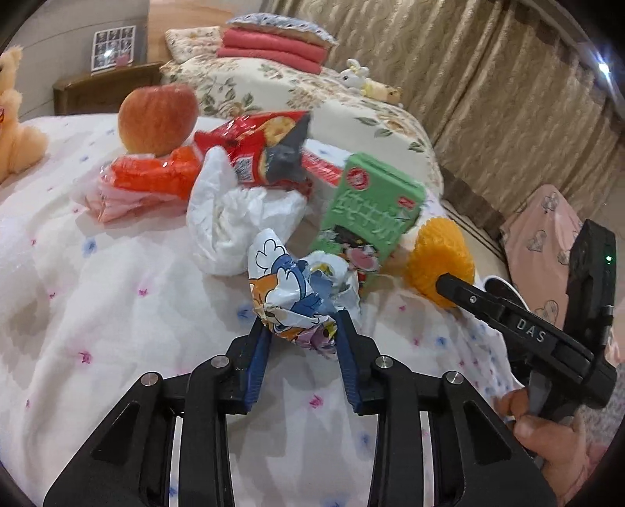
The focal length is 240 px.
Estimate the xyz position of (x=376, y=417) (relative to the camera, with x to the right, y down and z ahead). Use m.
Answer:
(0.043, 0.092, 0.111)

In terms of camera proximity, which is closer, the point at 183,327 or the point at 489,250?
the point at 183,327

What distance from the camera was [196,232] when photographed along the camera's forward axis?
0.368 ft

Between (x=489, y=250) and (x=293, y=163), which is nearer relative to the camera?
(x=293, y=163)

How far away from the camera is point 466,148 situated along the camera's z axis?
1383mm

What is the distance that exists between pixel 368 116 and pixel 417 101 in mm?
1072

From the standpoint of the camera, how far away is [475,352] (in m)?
0.163

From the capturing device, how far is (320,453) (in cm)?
9.0

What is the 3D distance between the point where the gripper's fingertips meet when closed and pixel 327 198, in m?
0.097

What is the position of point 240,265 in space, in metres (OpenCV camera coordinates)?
(-0.029, 0.004, 0.111)

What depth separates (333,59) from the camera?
134.4 cm

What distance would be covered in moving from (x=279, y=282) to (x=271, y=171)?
2.73 inches

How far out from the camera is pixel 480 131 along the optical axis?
123.4cm

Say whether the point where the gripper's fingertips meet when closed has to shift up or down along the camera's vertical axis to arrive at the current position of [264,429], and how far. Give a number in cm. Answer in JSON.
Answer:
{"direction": "down", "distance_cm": 4.9}

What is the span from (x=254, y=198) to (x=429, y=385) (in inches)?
4.52

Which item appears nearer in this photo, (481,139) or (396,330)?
(396,330)

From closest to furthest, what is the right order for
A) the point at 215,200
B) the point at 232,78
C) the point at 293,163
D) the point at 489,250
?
the point at 215,200
the point at 293,163
the point at 232,78
the point at 489,250

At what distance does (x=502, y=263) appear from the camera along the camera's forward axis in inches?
59.15

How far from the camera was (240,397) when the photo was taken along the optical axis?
0.064m

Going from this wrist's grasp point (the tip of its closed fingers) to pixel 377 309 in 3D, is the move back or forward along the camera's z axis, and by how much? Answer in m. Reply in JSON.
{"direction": "forward", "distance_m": 0.033}

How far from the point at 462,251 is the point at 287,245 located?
0.439 ft

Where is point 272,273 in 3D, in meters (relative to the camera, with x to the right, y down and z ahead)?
(-0.012, 0.007, 0.100)

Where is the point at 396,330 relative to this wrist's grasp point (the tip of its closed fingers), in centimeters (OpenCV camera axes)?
(6.8, 1.8, 2.6)

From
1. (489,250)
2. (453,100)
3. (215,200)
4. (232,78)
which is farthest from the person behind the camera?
(489,250)

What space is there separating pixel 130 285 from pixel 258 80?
97.8cm

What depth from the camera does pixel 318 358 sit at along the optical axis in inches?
5.05

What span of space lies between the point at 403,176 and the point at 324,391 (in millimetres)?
128
